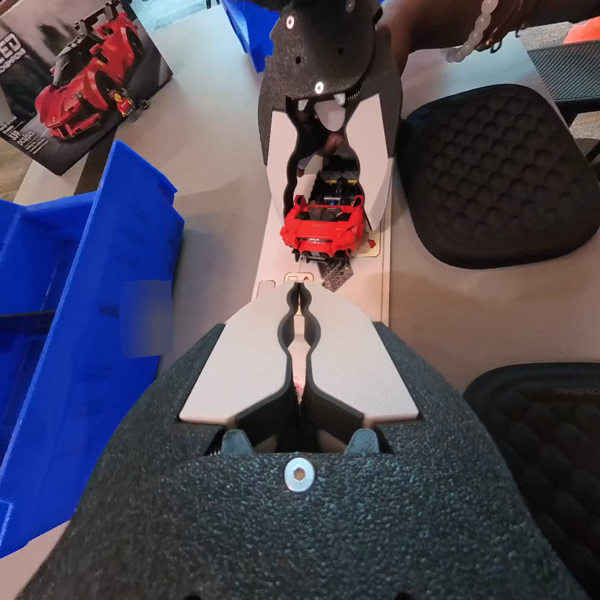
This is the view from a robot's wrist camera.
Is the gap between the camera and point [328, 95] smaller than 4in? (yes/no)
no

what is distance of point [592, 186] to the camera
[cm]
~18.4cm

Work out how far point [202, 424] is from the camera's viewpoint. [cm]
~6.3cm

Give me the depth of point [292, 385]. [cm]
~7.9cm

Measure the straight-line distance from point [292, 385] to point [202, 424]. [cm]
~2.7cm

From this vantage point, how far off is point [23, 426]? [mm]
~140mm

